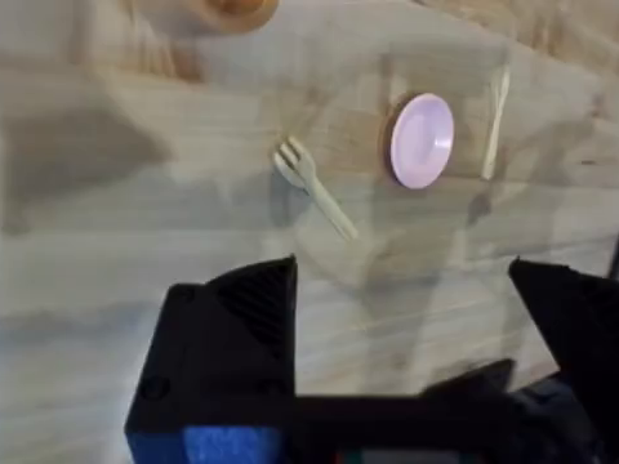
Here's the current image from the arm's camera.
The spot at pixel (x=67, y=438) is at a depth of 28.5 cm.
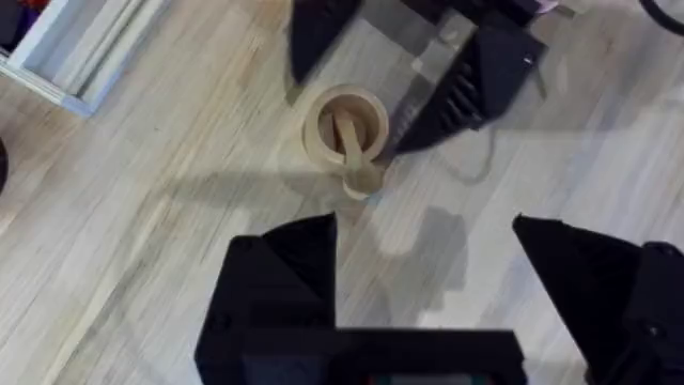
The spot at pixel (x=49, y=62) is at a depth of 28.8 cm.
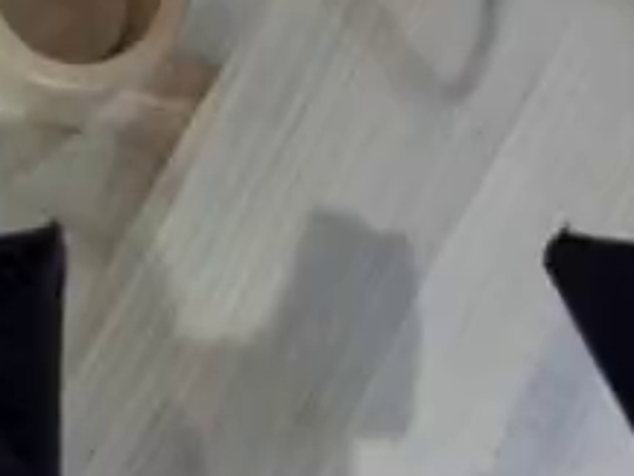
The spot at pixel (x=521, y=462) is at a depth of 37.1 cm.
